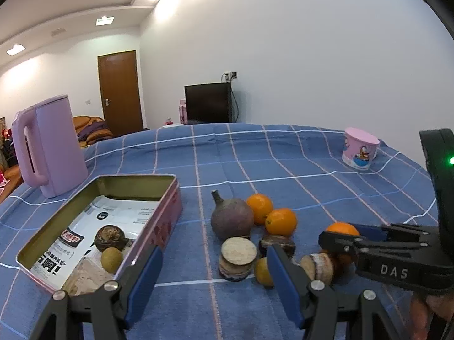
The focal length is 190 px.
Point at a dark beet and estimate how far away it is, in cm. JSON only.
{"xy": [232, 219], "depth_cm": 19.2}
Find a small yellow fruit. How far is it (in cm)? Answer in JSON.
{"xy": [262, 273], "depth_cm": 15.5}
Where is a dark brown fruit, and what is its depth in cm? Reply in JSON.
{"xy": [286, 241], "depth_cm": 17.1}
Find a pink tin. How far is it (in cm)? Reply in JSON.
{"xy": [361, 145], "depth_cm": 34.5}
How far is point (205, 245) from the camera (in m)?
0.210
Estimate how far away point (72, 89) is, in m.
2.684
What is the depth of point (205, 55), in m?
1.690
